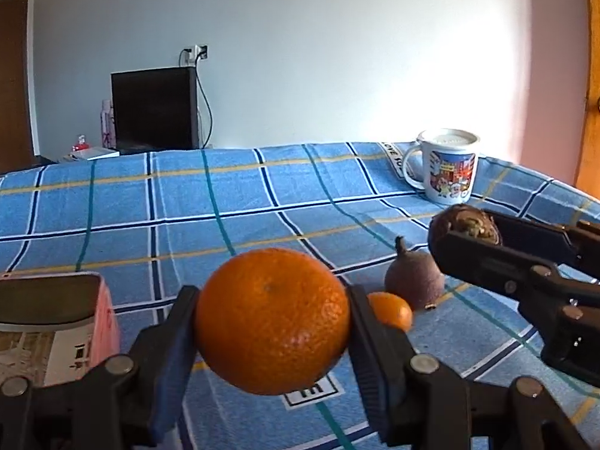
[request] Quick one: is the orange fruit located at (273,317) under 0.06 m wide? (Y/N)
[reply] Y
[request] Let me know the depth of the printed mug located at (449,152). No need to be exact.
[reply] Roughly 0.46 m
